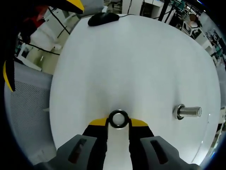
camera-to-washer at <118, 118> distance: 4.7 inches.
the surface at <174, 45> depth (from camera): 6.3 inches.
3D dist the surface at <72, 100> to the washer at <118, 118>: 3.7 inches.
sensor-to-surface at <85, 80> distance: 5.3 inches.
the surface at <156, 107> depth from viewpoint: 4.8 inches.
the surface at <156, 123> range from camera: 4.5 inches.
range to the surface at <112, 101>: 5.0 inches.
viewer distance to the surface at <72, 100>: 5.0 inches.
